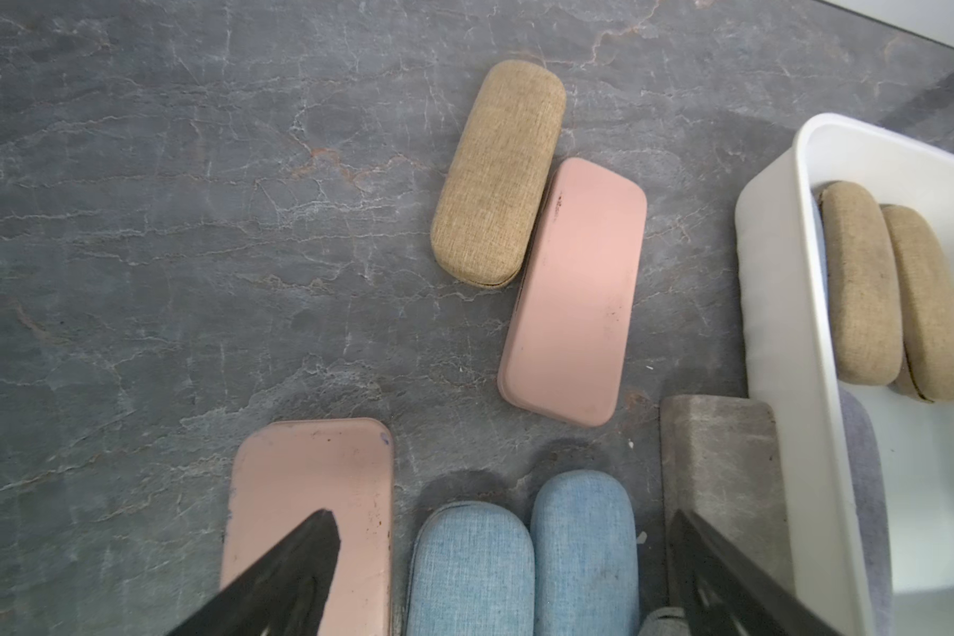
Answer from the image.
> If the image centre were the origin and the x-axis pointed right, would the white bin @ (924, 453)'s x value be negative or positive?
A) negative
B) positive
B
> In an upside-down mirrored copy of this picture, flipped only top to bottom, which half holds the part of the white bin @ (924, 453): left or right?
A) right
B) left
A
